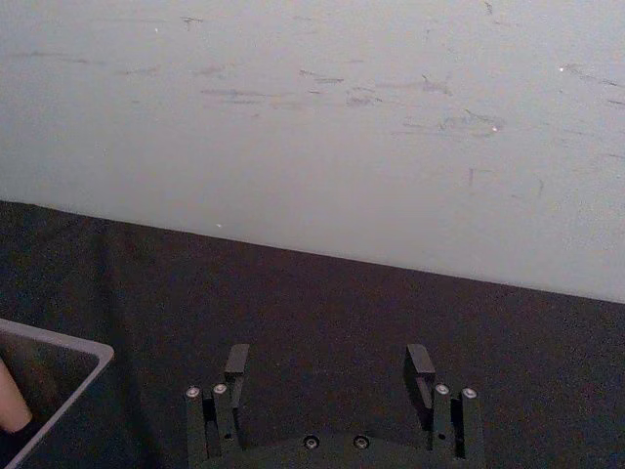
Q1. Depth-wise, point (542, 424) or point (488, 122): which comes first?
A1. That would be point (542, 424).

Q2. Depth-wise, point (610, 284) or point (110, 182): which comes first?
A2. That would be point (610, 284).

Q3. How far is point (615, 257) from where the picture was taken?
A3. Close to 370mm.

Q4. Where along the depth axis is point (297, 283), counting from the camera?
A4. 374mm or so.

